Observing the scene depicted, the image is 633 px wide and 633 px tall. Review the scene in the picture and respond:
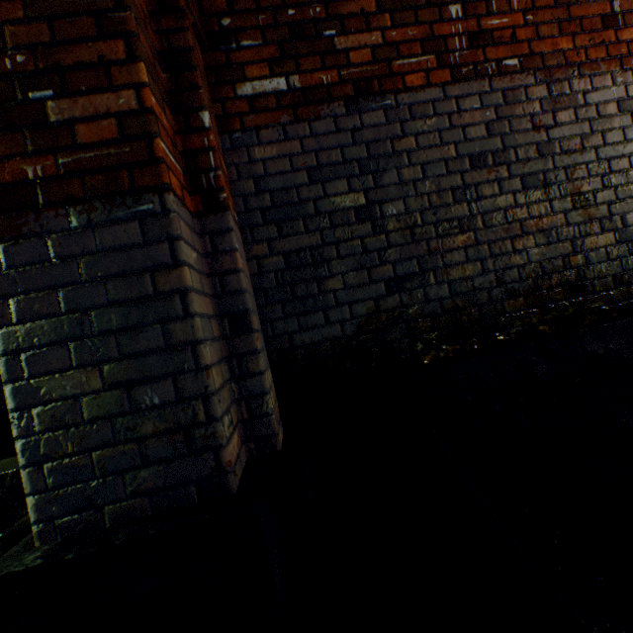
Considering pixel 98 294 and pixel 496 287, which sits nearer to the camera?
pixel 98 294

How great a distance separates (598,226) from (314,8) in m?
2.22

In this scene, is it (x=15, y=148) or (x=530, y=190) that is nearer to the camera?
(x=15, y=148)

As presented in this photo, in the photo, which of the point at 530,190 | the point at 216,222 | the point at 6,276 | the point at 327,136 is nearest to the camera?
the point at 6,276

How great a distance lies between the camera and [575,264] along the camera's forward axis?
79.6 inches

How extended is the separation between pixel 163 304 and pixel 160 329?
9 cm

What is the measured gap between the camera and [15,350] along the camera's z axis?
105 centimetres

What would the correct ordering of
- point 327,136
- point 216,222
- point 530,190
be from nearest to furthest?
point 216,222, point 327,136, point 530,190

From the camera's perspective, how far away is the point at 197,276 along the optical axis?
1.23m

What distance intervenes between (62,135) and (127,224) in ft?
1.22

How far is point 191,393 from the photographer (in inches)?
43.3

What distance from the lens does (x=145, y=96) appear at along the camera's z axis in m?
1.13

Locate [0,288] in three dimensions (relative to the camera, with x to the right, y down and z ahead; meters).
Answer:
(-1.05, -0.09, 1.06)

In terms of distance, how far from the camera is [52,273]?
1074 millimetres

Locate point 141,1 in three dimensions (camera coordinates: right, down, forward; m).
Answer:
(-0.73, -1.31, 1.32)

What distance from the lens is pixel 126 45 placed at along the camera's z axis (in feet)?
3.70

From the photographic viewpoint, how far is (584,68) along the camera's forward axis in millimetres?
2059

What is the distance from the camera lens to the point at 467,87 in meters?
1.98

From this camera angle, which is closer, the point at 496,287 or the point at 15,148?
the point at 15,148

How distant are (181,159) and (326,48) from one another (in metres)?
1.21

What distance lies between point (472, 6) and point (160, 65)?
193 centimetres

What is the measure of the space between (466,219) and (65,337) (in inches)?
82.6

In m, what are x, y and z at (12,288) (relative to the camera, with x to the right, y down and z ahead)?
(-1.02, -0.09, 1.06)
